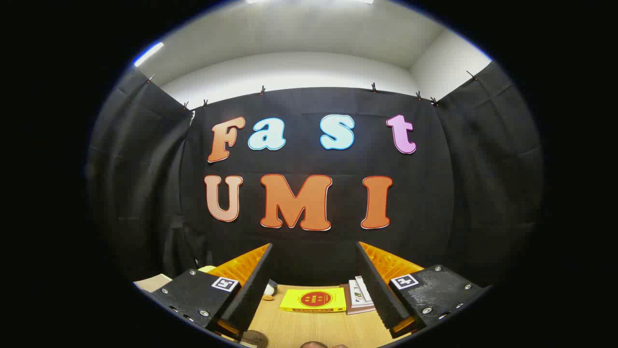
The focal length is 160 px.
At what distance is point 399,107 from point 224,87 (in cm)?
143.7

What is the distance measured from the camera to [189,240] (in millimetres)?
830

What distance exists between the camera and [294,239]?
75.0 cm

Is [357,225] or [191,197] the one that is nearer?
[357,225]

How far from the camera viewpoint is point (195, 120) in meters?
0.937

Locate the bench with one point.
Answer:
(309,328)

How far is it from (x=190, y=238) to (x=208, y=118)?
1046mm

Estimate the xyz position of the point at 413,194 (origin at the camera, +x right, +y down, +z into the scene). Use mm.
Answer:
(524, 85, 717)

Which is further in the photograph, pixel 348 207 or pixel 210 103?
pixel 210 103

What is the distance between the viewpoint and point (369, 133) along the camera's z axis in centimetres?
77.5

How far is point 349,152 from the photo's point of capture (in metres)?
0.772

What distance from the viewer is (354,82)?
0.955 meters

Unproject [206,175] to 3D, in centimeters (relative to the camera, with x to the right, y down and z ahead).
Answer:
(-70.0, -3.5, 86.8)

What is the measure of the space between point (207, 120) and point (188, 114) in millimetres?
268

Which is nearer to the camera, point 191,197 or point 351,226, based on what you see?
point 351,226

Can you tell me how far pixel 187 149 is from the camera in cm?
89.2

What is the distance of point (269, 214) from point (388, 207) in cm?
60.8

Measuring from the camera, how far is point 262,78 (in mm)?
1011
